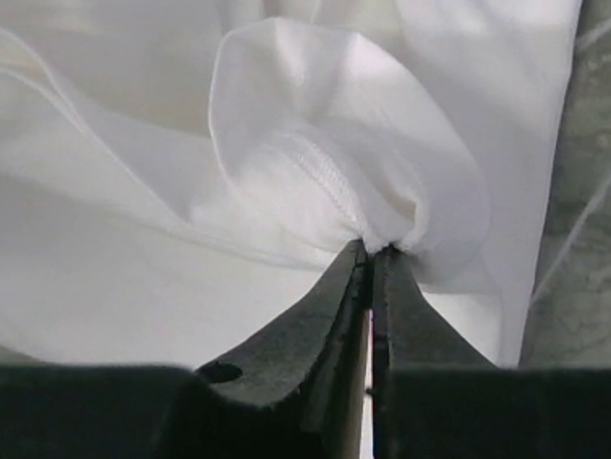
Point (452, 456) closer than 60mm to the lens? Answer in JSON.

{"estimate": true}

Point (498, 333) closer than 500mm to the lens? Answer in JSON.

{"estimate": true}

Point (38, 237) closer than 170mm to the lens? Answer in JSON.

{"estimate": false}

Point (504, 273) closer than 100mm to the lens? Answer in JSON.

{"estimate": false}

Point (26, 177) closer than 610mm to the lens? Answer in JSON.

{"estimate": true}

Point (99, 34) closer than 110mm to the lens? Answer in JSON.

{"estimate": false}

